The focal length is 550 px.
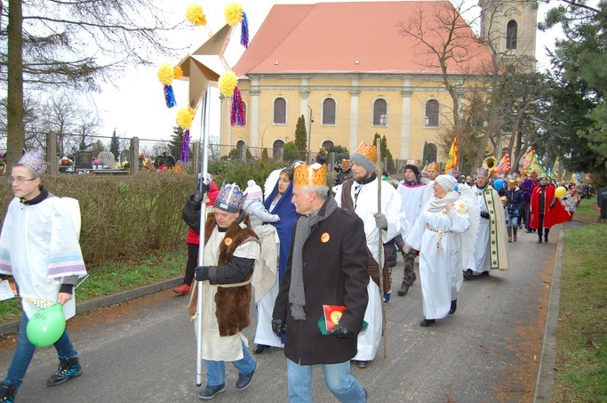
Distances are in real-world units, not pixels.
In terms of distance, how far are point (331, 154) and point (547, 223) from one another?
10.9 metres

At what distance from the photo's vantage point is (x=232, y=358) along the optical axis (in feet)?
14.9

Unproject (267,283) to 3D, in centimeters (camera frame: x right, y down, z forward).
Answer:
(-31, 71, 482)

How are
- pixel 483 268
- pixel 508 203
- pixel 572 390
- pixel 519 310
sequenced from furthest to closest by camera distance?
pixel 508 203
pixel 483 268
pixel 519 310
pixel 572 390

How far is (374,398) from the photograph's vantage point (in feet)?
16.0

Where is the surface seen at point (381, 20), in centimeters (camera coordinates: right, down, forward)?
(875, -2019, 6222)

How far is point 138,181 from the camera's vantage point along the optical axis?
30.3 feet

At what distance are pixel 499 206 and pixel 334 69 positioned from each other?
162 feet

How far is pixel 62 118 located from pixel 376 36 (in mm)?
34541

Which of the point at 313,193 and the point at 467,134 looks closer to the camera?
the point at 313,193

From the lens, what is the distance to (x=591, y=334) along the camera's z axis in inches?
259

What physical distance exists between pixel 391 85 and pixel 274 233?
182 ft

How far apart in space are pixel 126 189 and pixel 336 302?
606 cm

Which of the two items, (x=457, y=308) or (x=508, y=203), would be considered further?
(x=508, y=203)

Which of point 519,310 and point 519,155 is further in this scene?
point 519,155

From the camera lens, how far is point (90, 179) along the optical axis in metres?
8.38

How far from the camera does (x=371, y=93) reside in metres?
59.0

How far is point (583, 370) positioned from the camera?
5373mm

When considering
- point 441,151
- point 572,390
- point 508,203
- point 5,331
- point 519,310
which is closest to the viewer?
point 572,390

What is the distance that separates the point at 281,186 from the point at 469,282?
19.1 ft

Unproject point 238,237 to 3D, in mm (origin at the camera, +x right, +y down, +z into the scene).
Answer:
(-512, 288, 4368)

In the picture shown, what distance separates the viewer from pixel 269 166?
1504 cm

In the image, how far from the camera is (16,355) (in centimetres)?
435
